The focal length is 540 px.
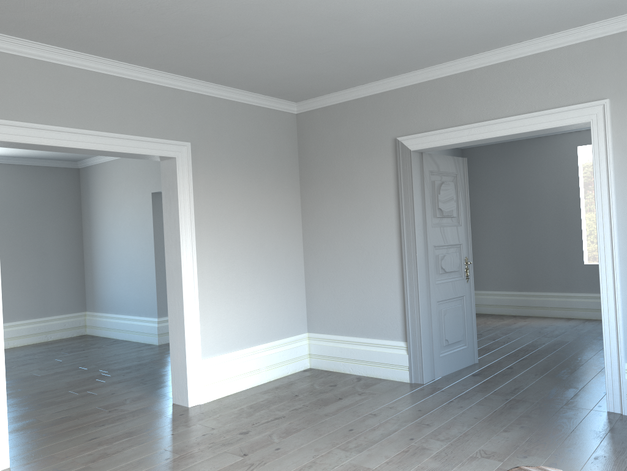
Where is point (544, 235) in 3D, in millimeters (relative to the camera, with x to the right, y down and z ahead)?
(3409, 56, 8007)

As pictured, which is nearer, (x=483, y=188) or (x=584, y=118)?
(x=584, y=118)

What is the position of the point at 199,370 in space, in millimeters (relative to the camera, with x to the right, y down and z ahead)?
(-957, 1156, 4552)

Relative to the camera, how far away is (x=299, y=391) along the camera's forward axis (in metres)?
4.77

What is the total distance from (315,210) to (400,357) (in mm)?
1684

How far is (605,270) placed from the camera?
151 inches

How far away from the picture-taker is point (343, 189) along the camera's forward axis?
5.34 metres

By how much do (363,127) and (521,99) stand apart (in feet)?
4.87

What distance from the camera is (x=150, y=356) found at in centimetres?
663

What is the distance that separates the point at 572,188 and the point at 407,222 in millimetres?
4089

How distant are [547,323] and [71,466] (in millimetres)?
6218

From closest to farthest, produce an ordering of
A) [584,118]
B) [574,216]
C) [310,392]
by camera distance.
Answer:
[584,118] < [310,392] < [574,216]

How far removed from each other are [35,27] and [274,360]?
3.40m

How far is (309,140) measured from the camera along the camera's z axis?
5.60 meters

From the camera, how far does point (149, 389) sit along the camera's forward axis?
5101mm

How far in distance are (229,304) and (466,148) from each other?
5.40m

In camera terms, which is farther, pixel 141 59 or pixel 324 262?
pixel 324 262

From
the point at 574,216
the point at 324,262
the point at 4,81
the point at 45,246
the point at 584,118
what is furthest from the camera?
the point at 45,246

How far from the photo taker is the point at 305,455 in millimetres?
3366

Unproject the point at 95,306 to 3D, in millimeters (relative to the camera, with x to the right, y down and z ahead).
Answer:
(-3406, 1171, 8495)

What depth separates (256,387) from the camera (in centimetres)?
497

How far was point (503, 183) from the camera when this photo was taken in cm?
838

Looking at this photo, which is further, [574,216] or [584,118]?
[574,216]
